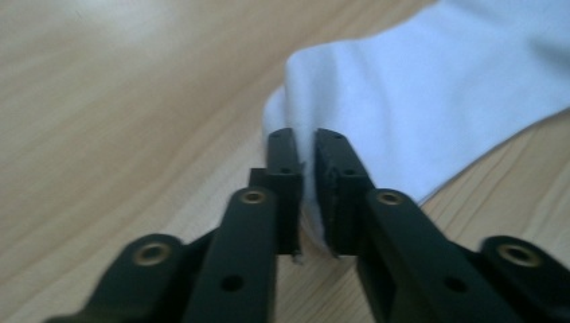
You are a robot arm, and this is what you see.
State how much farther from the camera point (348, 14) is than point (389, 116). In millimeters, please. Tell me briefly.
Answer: 38mm, approximately.
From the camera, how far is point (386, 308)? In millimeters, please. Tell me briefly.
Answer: Maybe 67mm.
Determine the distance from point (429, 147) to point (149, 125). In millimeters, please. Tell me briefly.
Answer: About 135mm.
